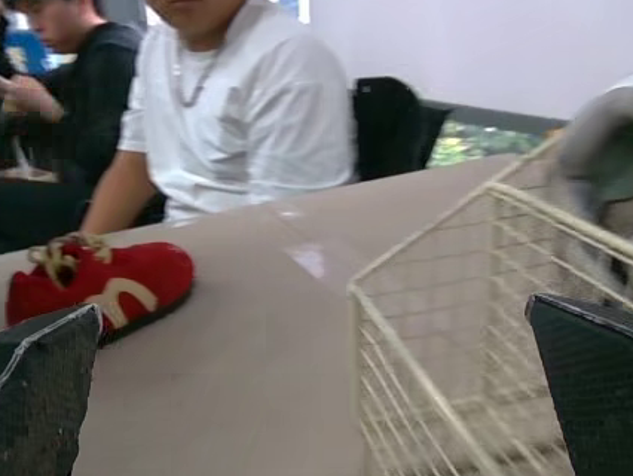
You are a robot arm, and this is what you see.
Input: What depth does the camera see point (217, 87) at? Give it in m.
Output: 0.882 meters
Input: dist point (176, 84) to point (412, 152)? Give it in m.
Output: 0.394 meters
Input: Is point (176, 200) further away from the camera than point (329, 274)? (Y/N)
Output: Y
